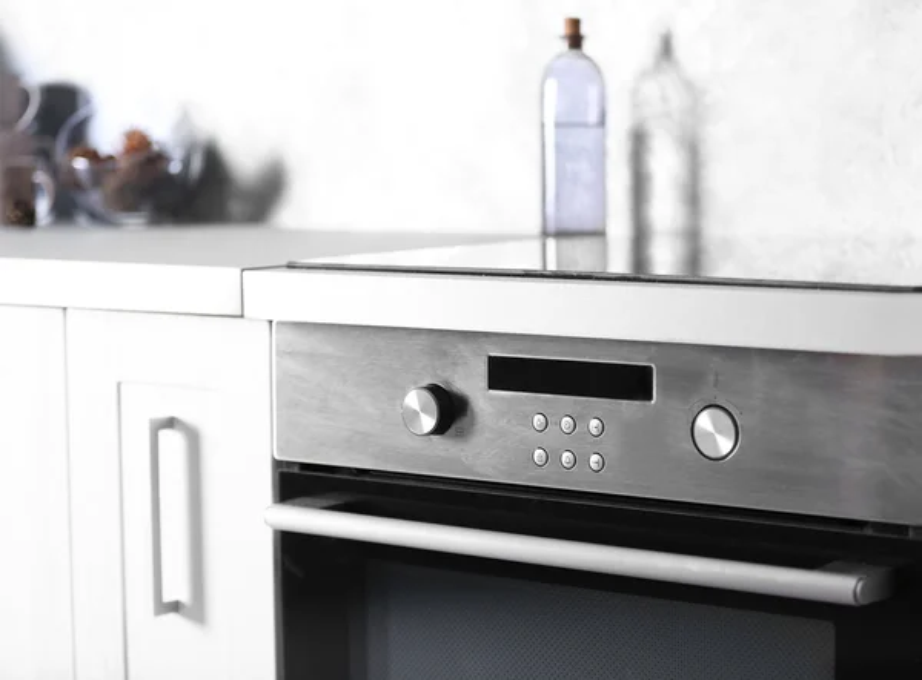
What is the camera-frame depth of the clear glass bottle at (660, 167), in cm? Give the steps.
Edge pixels: (666, 30), (666, 272)
Real size parallel to the image plane: about 22.1 cm
Size in the image = 272 - 30 = 242 px
Focal length: about 2150 px
Depth = focal length * real size / size in the image = 2150 * 22.1 / 242 = 196.3 cm
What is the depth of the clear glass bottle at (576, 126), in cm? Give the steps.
Edge pixels: (574, 17), (572, 234)
Real size parallel to the image plane: about 19.5 cm
Size in the image = sqrt((574 - 572)^2 + (234 - 17)^2) = 217 px
Depth = focal length * real size / size in the image = 2150 * 19.5 / 217 = 193.2 cm
